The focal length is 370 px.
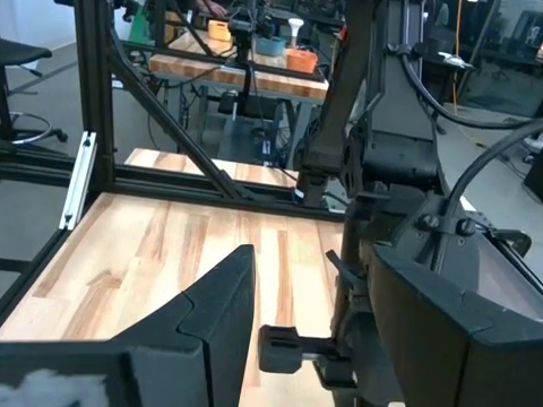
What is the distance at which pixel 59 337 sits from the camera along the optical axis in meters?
0.388

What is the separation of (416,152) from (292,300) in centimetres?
27.5

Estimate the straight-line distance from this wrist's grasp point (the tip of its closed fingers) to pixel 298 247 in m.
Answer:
0.487

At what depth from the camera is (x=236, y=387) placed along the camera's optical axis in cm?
8.3

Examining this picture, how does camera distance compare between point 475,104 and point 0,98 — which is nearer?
point 0,98

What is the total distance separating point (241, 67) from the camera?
5.131 ft

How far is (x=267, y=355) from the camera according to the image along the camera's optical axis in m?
0.289

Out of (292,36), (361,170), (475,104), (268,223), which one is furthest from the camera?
(475,104)

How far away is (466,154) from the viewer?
3857 millimetres

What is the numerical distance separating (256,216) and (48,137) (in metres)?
2.241

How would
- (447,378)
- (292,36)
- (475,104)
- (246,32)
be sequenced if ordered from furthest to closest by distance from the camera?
(475,104) > (292,36) > (246,32) > (447,378)

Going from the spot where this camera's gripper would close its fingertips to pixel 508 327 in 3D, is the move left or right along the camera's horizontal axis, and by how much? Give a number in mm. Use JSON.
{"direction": "right", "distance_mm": 26}

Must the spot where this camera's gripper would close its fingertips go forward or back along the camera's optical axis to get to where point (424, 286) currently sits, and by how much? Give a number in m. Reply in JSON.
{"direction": "back", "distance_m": 0.030}

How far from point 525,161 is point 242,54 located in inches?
153.49

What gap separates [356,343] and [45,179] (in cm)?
57.5

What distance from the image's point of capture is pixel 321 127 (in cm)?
55.9

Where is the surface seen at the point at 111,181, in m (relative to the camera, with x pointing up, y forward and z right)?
(0.037, 0.625, -0.267)

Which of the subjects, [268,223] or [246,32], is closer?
[268,223]

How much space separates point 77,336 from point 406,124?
386 millimetres

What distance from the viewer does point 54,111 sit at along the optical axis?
2768 millimetres

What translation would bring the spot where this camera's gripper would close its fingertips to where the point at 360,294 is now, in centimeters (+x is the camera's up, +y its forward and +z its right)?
(-5.0, 16.7, 5.3)

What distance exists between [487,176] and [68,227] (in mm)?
3814

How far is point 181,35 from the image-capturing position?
1.978 meters

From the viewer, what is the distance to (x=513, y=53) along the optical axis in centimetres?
432.6

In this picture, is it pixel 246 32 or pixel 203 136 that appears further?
pixel 203 136

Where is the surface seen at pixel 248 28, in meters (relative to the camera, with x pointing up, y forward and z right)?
(0.675, 1.426, -0.088)

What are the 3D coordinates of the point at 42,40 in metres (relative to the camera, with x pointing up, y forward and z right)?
(1.457, 3.327, -2.038)
